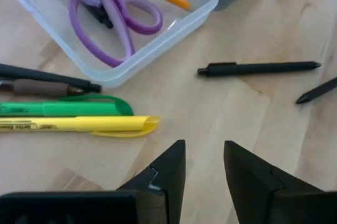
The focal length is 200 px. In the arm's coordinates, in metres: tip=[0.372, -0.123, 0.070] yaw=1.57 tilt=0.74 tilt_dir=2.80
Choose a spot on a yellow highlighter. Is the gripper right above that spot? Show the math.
Yellow highlighter: pixel (73, 124)
Where the gripper would land: (175, 161)
Error right in the picture: about -0.081 m
Error up in the picture: about 0.024 m
Picture right, in the arm's axes = (cos(yaw), sin(yaw)) = (cos(1.57), sin(1.57)) = (0.001, 1.000)
Picture up, in the arm's axes = (-sin(yaw), cos(yaw)) = (-1.000, 0.001)
Move = error right * picture right + error up * picture up = -0.081 * (0.001, 1.000) + 0.024 * (-1.000, 0.001) = (-0.024, -0.081) m
Target = tip + move = (0.372, -0.123) + (-0.024, -0.081) = (0.348, -0.204) m
Distance to move = sqrt((-0.024)^2 + (-0.081)^2) = 0.084 m
Lined up (within 0.02 m)? 0.084 >= 0.02, so no
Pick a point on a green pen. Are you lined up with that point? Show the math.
Green pen: pixel (57, 108)
Where the gripper would land: (175, 161)
Error right in the picture: about -0.093 m
Error up in the picture: about 0.035 m
Picture right, in the arm's axes = (cos(yaw), sin(yaw)) = (cos(1.57), sin(1.57)) = (0.001, 1.000)
Picture up, in the arm's axes = (-sin(yaw), cos(yaw)) = (-1.000, 0.001)
Move = error right * picture right + error up * picture up = -0.093 * (0.001, 1.000) + 0.035 * (-1.000, 0.001) = (-0.035, -0.093) m
Target = tip + move = (0.372, -0.123) + (-0.035, -0.093) = (0.337, -0.216) m
Distance to move = sqrt((-0.035)^2 + (-0.093)^2) = 0.099 m
Lined up (within 0.02 m)? 0.099 >= 0.02, so no
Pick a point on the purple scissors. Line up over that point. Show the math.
Purple scissors: pixel (113, 24)
Where the gripper would land: (175, 161)
Error right in the picture: about -0.062 m
Error up in the picture: about 0.112 m
Picture right, in the arm's axes = (cos(yaw), sin(yaw)) = (cos(1.57), sin(1.57)) = (0.001, 1.000)
Picture up, in the arm's axes = (-sin(yaw), cos(yaw)) = (-1.000, 0.001)
Move = error right * picture right + error up * picture up = -0.062 * (0.001, 1.000) + 0.112 * (-1.000, 0.001) = (-0.112, -0.062) m
Target = tip + move = (0.372, -0.123) + (-0.112, -0.062) = (0.260, -0.185) m
Distance to move = sqrt((-0.112)^2 + (-0.062)^2) = 0.128 m
Already lined up (within 0.02 m)? 0.128 >= 0.02, so no
